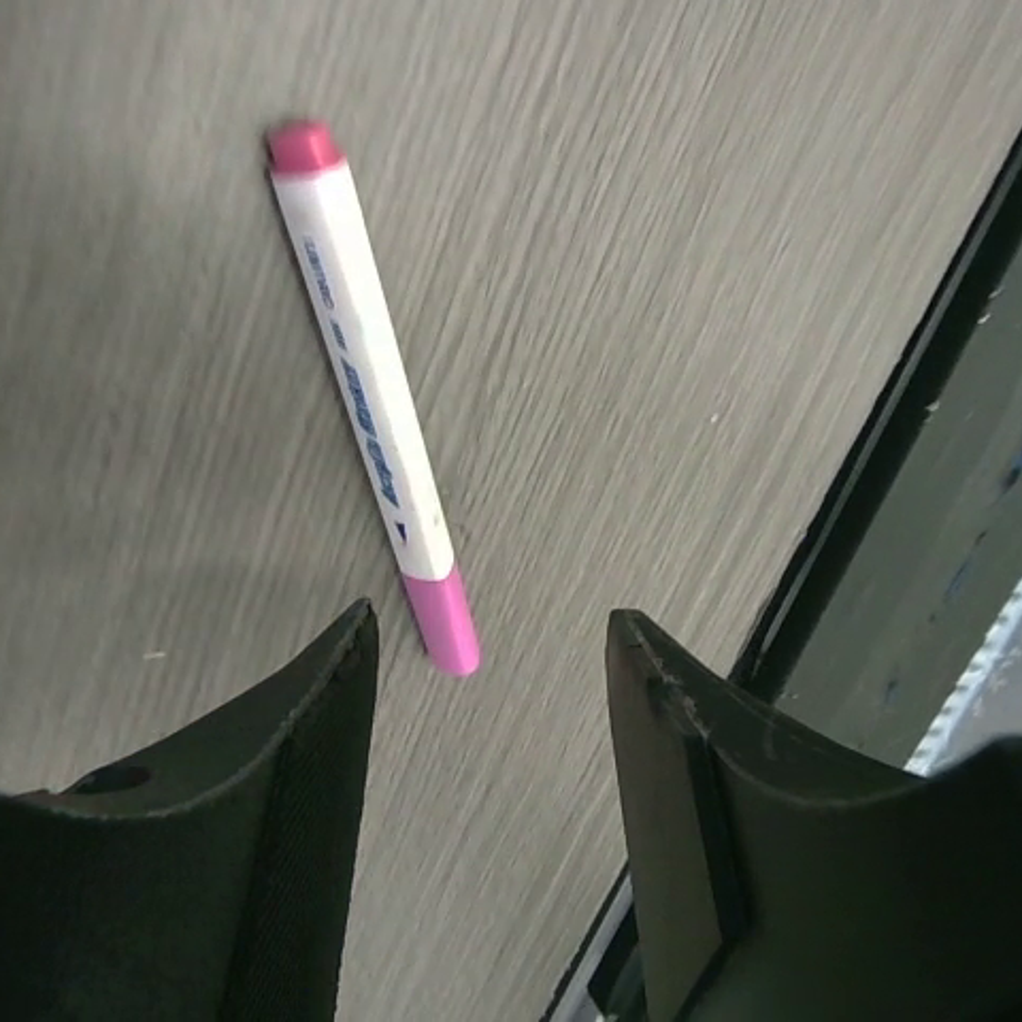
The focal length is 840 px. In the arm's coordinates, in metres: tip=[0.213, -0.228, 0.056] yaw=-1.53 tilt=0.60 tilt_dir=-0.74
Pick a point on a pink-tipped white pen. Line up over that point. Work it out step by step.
Pink-tipped white pen: at (371, 392)
Spot straight below the gripper: (424, 529)
Error right in the picture ≈ -0.009 m
Error up in the picture ≈ 0.031 m
Picture right, in the arm's axes = (cos(yaw), sin(yaw)) = (cos(-1.53), sin(-1.53)) = (0.041, -0.999)
Picture up, in the arm's axes = (-sin(yaw), cos(yaw)) = (0.999, 0.041)
Move = error right × picture right + error up × picture up = -0.009 × (0.041, -0.999) + 0.031 × (0.999, 0.041) = (0.031, 0.010) m
New position = tip + move = (0.213, -0.228) + (0.031, 0.010) = (0.244, -0.218) m
Distance to move = √(0.031² + 0.010²) = 0.033 m
Lined up to begin with (within 0.02 m)? 0.033 ≥ 0.02, so no
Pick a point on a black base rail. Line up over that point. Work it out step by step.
Black base rail: at (944, 471)
Spot straight below the gripper: (424, 529)
Error right in the picture ≈ 0.189 m
Error up in the picture ≈ -0.028 m (as if seen from straight overhead; perspective puts the point's pixel above the landing spot)
Picture right, in the arm's axes = (cos(yaw), sin(yaw)) = (cos(-1.53), sin(-1.53)) = (0.041, -0.999)
Picture up, in the arm's axes = (-sin(yaw), cos(yaw)) = (0.999, 0.041)
Move = error right × picture right + error up × picture up = 0.189 × (0.041, -0.999) + (-0.028) × (0.999, 0.041) = (-0.020, -0.190) m
New position = tip + move = (0.213, -0.228) + (-0.020, -0.190) = (0.193, -0.418) m
Distance to move = √((-0.020)² + (-0.190)²) = 0.191 m
Lined up to begin with (within 0.02 m)? 0.191 ≥ 0.02, so no
